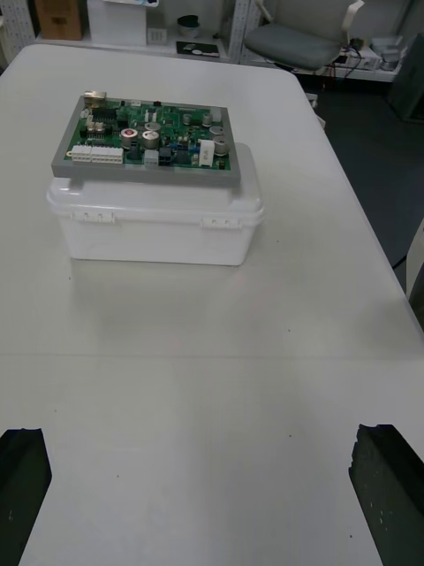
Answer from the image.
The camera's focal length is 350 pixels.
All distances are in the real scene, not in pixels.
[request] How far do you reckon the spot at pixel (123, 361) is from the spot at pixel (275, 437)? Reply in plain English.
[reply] ~0.176 m
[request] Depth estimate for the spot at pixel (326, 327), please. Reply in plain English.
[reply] Estimated at 0.434 m.
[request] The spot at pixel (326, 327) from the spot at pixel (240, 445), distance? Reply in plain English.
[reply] That's roughly 0.184 m.
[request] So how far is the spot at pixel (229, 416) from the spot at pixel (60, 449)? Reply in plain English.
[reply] Around 0.161 m.
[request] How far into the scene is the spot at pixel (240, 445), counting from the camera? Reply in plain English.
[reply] Looks like 0.335 m.
